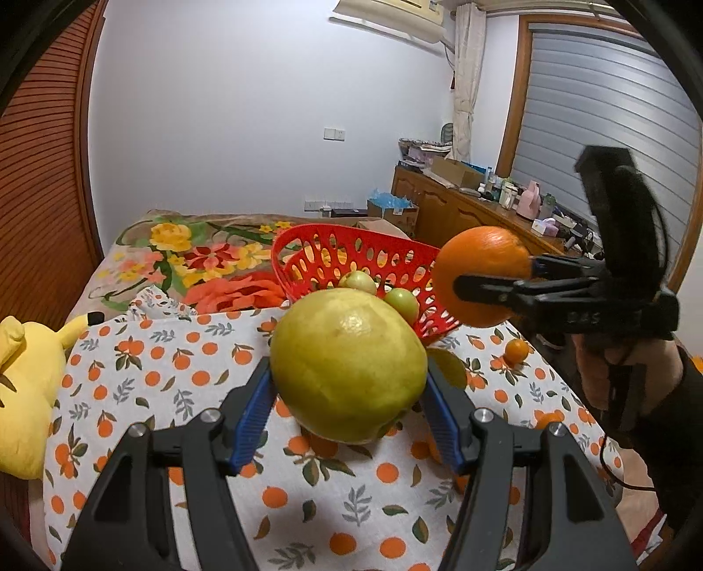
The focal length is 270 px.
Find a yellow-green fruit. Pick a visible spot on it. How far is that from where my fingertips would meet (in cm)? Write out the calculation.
Where the fingertips would meet: pixel (348, 362), depth ≈ 13.1 cm
Yellow-green fruit: pixel (347, 361), depth ≈ 8.3 cm
Ahead = object depth − fingertip depth = 8.3 − 13.1 = -4.8 cm
Right of the fingertips ≈ 0.0 cm
Down from the fingertips ≈ -1.3 cm
Total distance = √(ahead² + right² + down²) = √((-4.8)² + 0.0² + (-1.3)²) = 5.0 cm
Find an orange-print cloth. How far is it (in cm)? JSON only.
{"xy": [316, 504], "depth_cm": 16.7}
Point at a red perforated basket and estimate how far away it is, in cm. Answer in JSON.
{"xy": [333, 251], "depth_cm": 39.2}
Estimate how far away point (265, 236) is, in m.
1.156
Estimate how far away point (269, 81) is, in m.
1.411
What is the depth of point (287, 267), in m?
0.318
